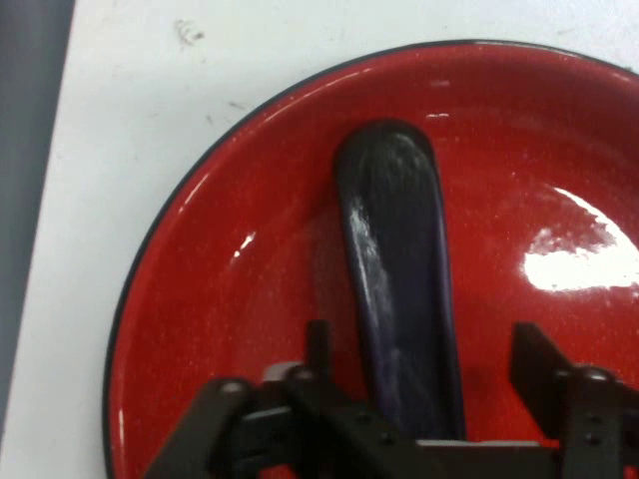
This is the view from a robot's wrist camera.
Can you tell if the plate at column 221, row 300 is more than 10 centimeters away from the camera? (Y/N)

Y

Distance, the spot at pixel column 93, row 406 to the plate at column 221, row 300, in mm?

Roughly 65 millimeters.

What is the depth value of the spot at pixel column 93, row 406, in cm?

23.9 centimeters or so.

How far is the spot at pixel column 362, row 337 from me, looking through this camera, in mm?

Roughly 201 millimeters.

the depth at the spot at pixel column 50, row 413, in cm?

24.1 centimeters.

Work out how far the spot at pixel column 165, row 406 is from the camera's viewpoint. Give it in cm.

Looks like 21.9 centimeters.

